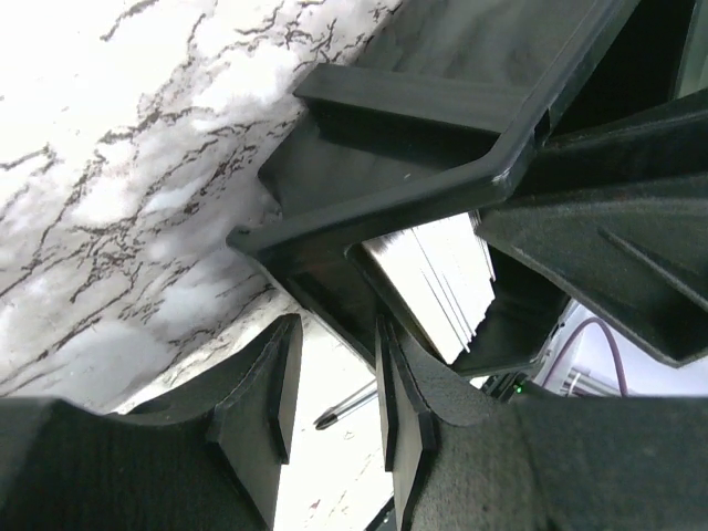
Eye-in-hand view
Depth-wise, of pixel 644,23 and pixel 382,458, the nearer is pixel 644,23.
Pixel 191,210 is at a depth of 0.126 m.
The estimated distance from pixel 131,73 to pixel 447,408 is 0.102 m.
